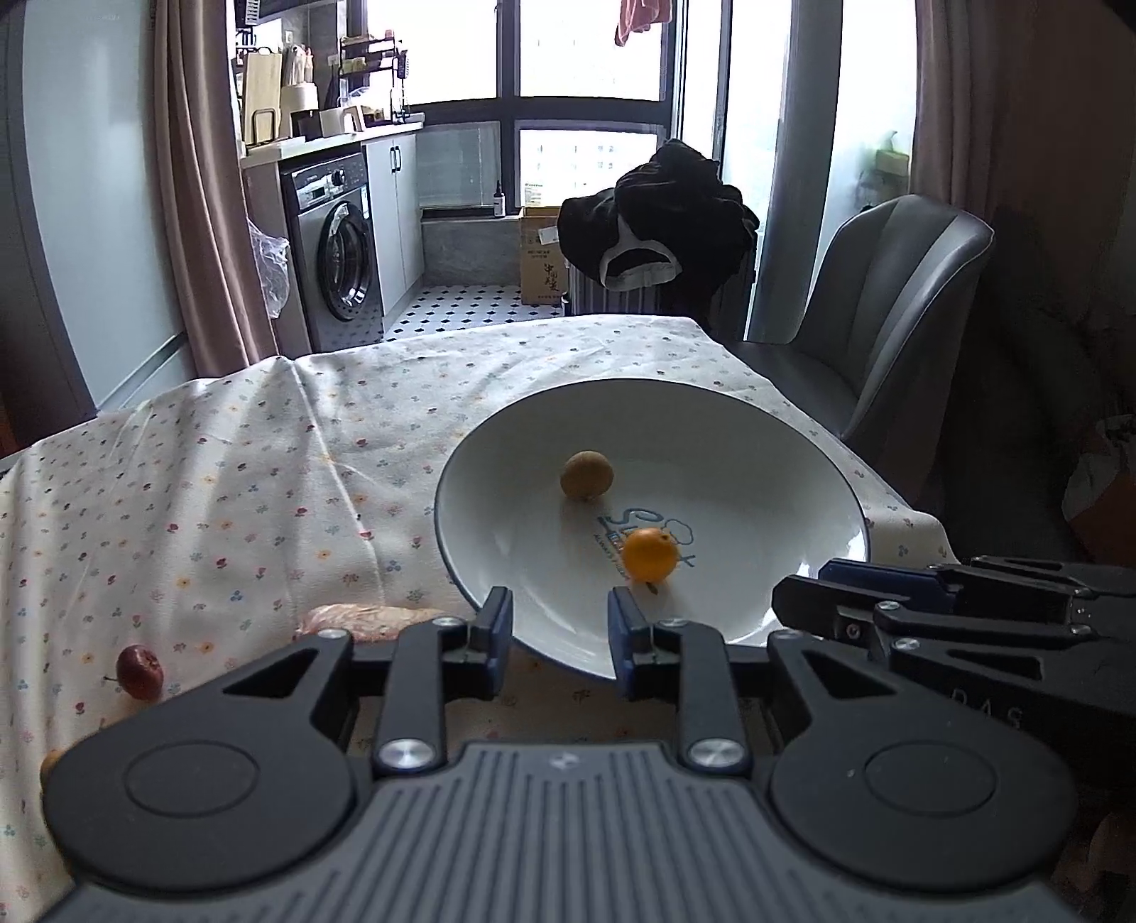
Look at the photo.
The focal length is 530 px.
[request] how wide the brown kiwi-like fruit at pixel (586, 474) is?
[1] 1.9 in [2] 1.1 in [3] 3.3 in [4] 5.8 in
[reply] [2] 1.1 in
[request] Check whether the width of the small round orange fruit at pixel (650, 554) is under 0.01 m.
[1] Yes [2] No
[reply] [2] No
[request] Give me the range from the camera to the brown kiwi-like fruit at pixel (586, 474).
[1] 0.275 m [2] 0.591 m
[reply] [1] 0.275 m
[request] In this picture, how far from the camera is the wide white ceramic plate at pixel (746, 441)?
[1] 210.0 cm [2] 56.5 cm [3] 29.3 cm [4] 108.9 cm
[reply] [3] 29.3 cm
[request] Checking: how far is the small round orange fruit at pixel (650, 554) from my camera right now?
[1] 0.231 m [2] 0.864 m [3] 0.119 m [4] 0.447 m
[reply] [1] 0.231 m
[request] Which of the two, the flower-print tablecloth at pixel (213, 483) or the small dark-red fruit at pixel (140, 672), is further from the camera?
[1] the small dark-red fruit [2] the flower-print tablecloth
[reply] [2] the flower-print tablecloth
